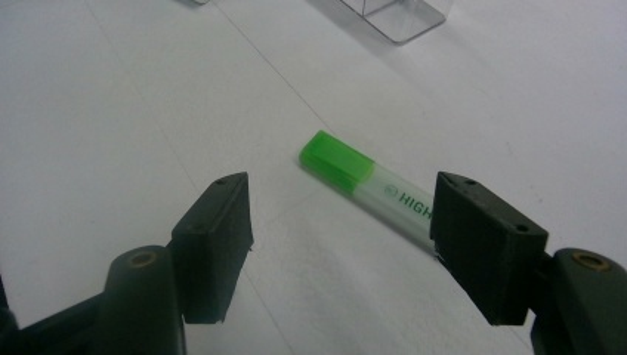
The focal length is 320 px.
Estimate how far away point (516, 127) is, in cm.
21.4
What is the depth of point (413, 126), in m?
0.215
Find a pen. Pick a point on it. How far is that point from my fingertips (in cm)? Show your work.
Where the fingertips would meet: pixel (338, 195), depth: about 11.2 cm
Pen: pixel (388, 195), depth: about 17.7 cm
Forward = object depth - fingertip depth = 17.7 - 11.2 = 6.5 cm
Right of the fingertips: about 3.3 cm
Down from the fingertips: about 0.4 cm
Straight-line distance = sqrt(forward^2 + right^2 + down^2) = sqrt(6.5^2 + 3.3^2 + 0.4^2) = 7.3 cm
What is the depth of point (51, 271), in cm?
17.2
